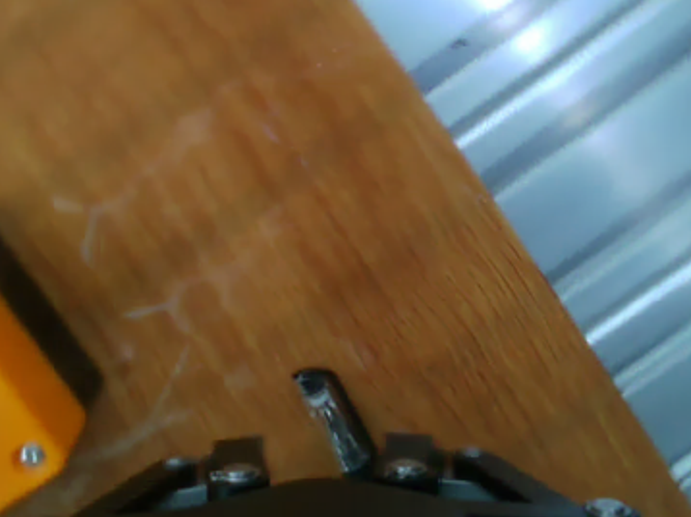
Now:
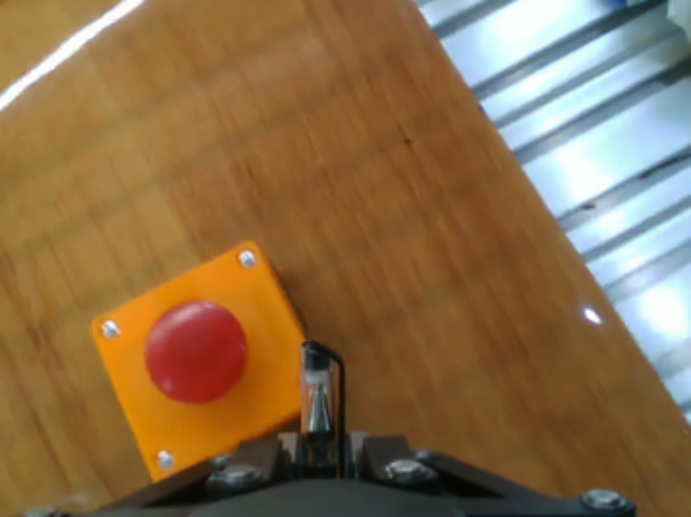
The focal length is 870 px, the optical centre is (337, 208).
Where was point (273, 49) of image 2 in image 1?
out of view
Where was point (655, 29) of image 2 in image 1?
out of view
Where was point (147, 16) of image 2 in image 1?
out of view
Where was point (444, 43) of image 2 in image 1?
out of view
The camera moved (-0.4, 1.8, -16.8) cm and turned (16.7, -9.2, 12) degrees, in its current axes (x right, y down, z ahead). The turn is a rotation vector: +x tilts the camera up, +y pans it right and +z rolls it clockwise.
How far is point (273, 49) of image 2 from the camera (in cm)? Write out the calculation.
In image 1: out of view, so can't triangulate
Depth ≈ 45.9 cm
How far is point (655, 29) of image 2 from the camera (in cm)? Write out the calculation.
In image 1: out of view, so can't triangulate
Depth ≈ 44.8 cm
